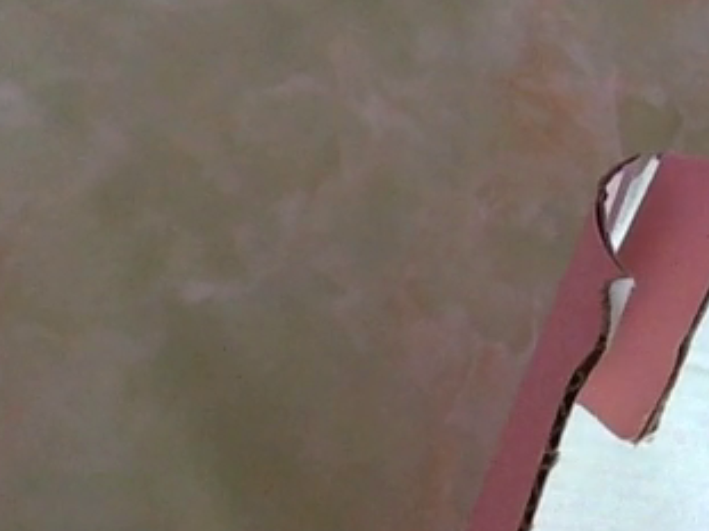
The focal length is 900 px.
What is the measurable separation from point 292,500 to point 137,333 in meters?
0.05

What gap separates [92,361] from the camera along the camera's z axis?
0.19m

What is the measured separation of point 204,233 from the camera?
0.720 ft

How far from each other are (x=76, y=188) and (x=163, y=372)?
0.05 m

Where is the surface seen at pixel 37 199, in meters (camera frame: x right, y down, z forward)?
(-0.069, -0.014, 0.208)

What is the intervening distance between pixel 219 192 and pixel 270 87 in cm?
3.9

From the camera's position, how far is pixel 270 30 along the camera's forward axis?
261 millimetres

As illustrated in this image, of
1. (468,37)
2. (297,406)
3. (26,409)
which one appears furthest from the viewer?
(468,37)

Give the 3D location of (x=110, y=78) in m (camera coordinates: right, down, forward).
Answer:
(-0.059, -0.045, 0.232)

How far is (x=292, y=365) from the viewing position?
21.0 centimetres

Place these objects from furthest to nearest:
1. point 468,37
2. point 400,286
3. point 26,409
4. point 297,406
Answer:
1. point 468,37
2. point 400,286
3. point 297,406
4. point 26,409

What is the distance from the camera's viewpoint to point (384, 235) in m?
0.24

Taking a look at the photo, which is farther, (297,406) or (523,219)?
(523,219)

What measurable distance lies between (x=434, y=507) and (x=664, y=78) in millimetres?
201

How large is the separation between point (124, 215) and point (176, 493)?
2.60 inches

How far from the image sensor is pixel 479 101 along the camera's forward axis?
0.920 feet

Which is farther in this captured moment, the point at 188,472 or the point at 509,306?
the point at 509,306

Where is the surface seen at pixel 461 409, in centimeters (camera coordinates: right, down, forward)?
(2.7, 3.6, 22.1)

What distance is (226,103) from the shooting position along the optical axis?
242mm

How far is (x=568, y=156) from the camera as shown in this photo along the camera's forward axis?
0.932 feet

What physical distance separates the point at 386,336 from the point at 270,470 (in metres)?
0.05

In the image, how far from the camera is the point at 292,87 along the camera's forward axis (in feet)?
0.83
